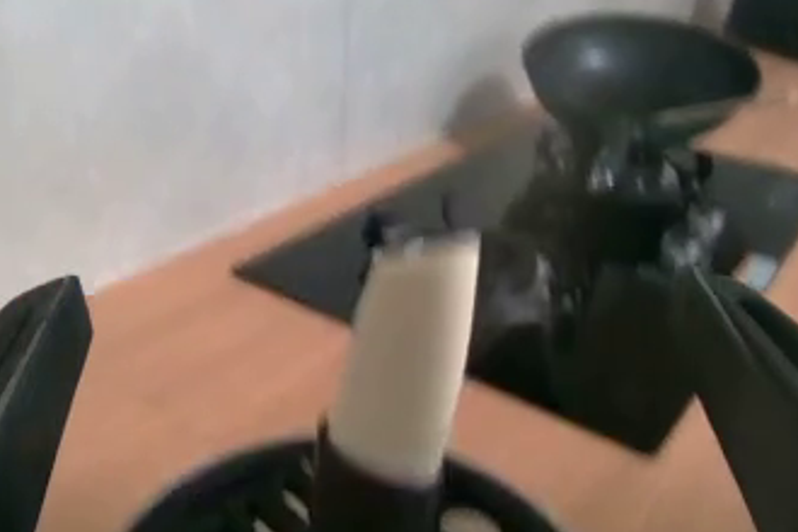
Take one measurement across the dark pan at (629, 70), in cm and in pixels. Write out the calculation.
Physical size ≈ 27.0 cm
Opposite edges: (523, 70), (758, 70)
Size in the image = 758 - 523 = 235 px
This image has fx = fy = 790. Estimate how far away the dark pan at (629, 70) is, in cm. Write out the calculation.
Distance = focal length × physical size / size in the image = 790 × 27.0 / 235 = 90.8 cm
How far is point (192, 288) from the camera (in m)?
0.71
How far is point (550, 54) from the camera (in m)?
0.98
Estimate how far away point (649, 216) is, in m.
0.73
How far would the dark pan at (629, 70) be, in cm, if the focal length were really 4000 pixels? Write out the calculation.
Distance = focal length × physical size / size in the image = 4000 × 27.0 / 235 = 459.6 cm
